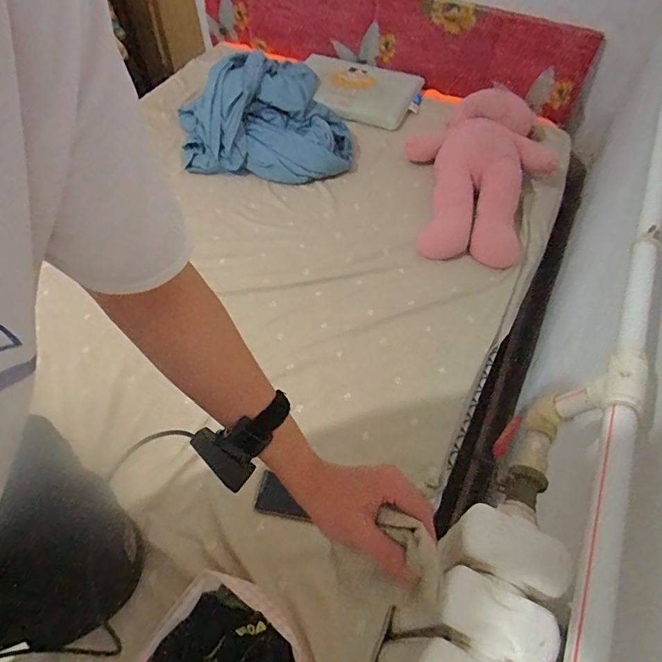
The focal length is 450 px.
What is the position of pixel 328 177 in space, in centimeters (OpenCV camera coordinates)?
(-0.8, -48.5, 143.0)

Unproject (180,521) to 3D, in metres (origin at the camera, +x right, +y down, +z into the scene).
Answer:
(-0.282, 0.358, 0.849)

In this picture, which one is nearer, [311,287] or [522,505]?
[522,505]

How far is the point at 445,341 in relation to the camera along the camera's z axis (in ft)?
3.547

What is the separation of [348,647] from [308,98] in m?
1.491

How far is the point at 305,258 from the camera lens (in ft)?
4.200

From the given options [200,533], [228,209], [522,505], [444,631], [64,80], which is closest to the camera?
[64,80]

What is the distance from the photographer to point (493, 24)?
1.415 m

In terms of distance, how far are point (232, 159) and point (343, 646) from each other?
1321 millimetres

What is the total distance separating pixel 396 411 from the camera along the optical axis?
0.972 metres

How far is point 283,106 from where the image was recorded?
4.760 feet

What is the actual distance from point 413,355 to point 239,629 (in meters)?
0.638

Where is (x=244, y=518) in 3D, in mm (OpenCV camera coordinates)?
(-162, 352, 847)

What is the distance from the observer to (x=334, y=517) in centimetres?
42.6

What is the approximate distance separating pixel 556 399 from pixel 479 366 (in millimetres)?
565

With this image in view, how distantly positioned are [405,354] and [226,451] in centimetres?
65.9

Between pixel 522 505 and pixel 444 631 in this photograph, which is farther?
pixel 522 505

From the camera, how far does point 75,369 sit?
1.016 m

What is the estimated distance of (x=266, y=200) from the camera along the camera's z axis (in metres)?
1.401

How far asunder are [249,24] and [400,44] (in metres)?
0.698

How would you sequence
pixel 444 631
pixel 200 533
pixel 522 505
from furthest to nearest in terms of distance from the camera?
1. pixel 200 533
2. pixel 522 505
3. pixel 444 631

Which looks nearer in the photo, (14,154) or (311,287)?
(14,154)

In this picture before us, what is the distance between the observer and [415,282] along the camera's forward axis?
46.45 inches
